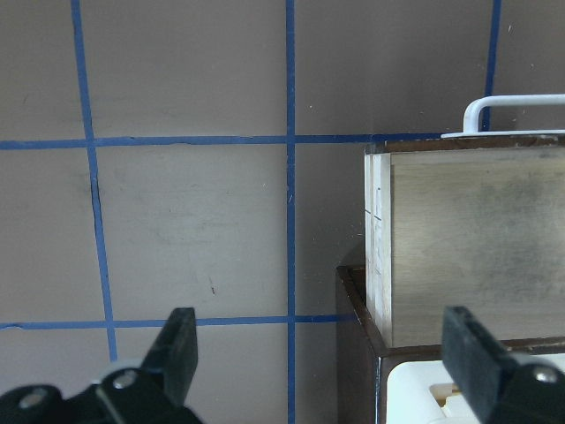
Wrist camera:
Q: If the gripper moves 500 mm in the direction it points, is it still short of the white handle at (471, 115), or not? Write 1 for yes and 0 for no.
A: 0
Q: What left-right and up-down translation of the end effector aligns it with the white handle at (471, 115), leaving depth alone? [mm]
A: right: 139; up: 78
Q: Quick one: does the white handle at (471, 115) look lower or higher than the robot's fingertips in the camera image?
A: higher
